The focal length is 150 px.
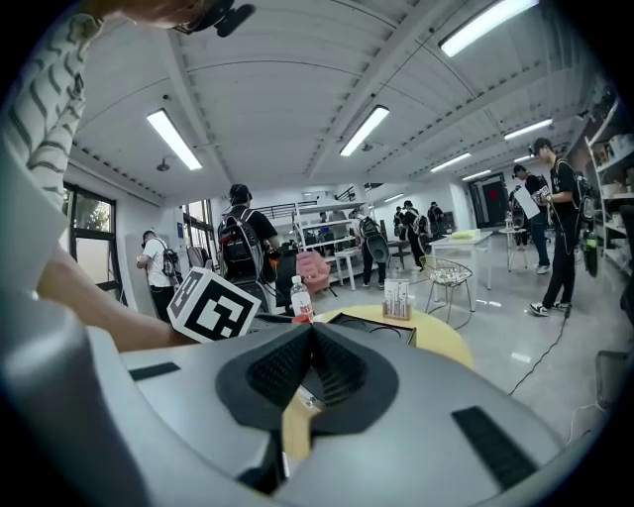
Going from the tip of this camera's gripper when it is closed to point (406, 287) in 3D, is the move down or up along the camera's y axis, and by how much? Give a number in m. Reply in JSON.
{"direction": "down", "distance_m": 0.075}

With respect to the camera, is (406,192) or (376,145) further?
(406,192)

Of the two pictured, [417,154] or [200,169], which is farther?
[417,154]

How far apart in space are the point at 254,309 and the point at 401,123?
3.47 meters

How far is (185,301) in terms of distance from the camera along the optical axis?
11.3cm

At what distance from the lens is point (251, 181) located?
339.2 cm

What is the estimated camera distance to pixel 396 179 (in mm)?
4427

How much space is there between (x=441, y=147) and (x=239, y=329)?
195.04 inches

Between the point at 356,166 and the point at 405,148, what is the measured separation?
1397 mm

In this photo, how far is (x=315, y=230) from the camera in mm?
3570

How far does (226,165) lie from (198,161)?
0.99 meters

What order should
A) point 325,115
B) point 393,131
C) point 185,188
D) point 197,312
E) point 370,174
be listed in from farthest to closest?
point 370,174, point 185,188, point 393,131, point 325,115, point 197,312

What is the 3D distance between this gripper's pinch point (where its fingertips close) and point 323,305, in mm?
2461

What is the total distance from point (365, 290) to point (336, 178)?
121.80 inches

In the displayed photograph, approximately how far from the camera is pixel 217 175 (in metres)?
2.80

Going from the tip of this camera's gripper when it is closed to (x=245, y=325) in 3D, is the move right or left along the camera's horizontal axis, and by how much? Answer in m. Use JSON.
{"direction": "left", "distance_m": 0.069}

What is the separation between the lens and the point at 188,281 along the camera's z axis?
0.14 meters

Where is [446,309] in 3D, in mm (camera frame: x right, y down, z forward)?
(1549, 692, 1407)

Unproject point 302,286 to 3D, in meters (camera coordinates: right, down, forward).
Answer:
(-0.049, 0.122, 0.512)

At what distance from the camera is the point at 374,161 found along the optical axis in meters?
3.60

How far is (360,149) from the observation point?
9.532ft

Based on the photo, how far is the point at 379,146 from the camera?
2498 millimetres

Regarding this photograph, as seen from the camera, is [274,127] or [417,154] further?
[417,154]

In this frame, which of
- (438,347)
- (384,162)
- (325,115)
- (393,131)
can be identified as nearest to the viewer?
(438,347)

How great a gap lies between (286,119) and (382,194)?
429.2cm

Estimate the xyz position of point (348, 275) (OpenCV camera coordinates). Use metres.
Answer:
(0.730, 0.561, 3.429)

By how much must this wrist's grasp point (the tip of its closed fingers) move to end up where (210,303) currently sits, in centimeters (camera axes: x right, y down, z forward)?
(-9.5, -0.3, 1.7)
